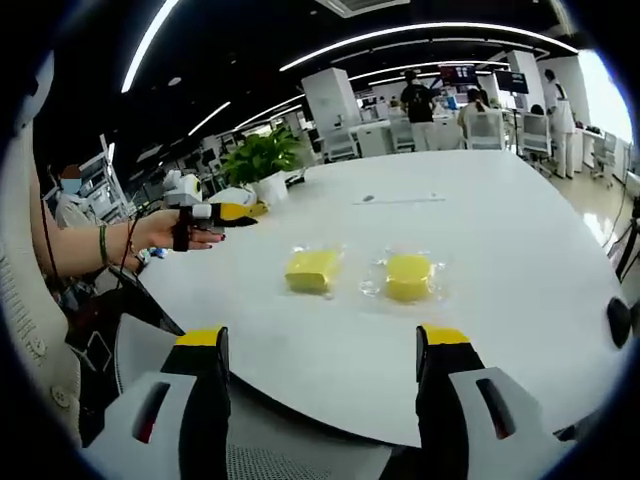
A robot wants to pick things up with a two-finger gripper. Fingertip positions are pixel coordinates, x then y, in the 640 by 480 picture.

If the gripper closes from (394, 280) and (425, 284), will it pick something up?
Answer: No

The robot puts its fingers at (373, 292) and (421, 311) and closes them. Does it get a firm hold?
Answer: No

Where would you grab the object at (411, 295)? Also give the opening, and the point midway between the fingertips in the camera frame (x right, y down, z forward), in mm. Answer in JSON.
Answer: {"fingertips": [[384, 282], [436, 278]], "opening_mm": 90, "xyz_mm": [147, 73, 324]}

